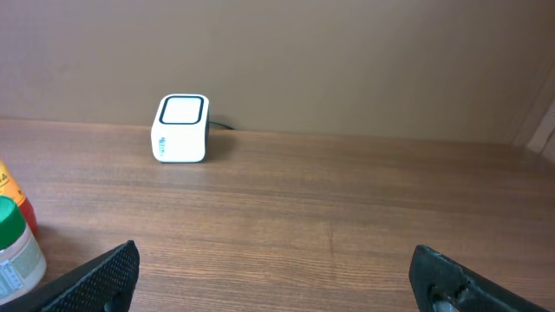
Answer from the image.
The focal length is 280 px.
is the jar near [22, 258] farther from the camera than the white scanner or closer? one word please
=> closer
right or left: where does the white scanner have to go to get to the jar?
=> left
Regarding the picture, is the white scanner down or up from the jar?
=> up
